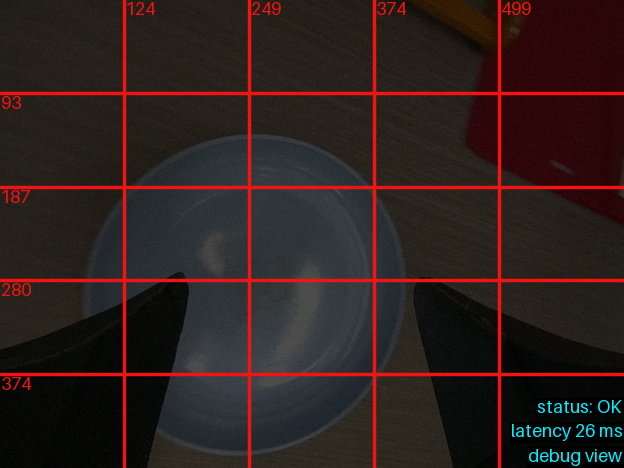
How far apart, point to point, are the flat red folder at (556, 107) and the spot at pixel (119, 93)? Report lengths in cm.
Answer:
38.3 cm.
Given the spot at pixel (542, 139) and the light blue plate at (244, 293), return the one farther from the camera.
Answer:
The spot at pixel (542, 139).
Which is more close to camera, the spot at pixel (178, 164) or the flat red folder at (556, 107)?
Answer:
The spot at pixel (178, 164).
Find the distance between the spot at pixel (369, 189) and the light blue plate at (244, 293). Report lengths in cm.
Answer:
10.9 cm.
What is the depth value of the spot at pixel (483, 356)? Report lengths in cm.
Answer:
9.4 cm.
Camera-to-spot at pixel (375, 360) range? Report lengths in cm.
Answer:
26.2 cm.
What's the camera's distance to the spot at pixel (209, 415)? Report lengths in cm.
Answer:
24.0 cm.
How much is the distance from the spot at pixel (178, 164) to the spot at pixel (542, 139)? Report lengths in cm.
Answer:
33.1 cm.
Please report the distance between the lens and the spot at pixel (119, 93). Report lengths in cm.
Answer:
24.3 cm.
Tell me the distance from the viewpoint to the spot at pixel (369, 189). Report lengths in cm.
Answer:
26.2 cm.
